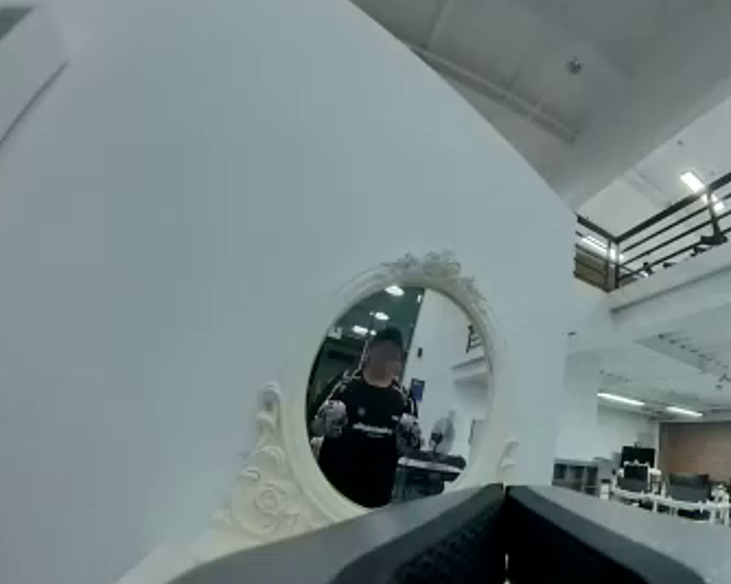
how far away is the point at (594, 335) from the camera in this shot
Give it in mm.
2956 mm

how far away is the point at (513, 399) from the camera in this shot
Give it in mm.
793 mm

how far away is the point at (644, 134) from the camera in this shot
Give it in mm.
2895 mm

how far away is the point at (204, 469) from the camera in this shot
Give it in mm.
656 mm

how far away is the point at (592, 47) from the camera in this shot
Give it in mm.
2972 mm

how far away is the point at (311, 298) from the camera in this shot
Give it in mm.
799 mm

